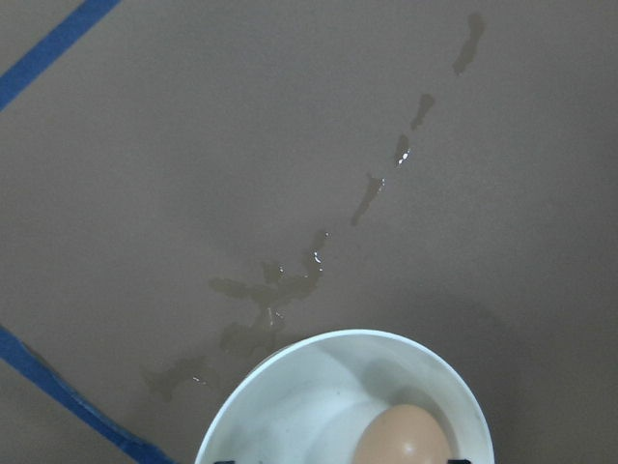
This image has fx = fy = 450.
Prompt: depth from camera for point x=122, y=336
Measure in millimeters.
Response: That's 193 mm.

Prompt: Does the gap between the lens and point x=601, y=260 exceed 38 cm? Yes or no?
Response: No

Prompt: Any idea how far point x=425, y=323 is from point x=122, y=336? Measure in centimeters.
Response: Around 14.3 cm.

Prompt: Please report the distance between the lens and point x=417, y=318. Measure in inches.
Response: About 8.9 in.

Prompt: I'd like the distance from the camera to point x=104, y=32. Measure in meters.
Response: Maybe 0.195 m.

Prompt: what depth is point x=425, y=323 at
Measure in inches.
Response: 8.9 in.

